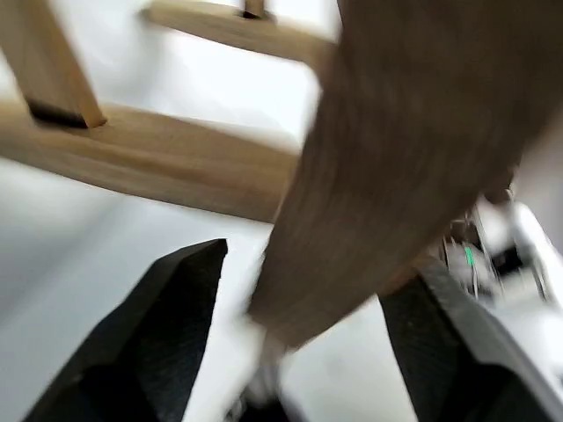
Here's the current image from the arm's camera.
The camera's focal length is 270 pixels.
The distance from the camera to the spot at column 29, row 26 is eight centimetres.
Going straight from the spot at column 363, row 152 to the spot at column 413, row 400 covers seven centimetres.
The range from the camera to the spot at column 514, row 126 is five centimetres.
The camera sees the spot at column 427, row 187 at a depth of six centimetres.
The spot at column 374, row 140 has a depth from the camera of six centimetres.
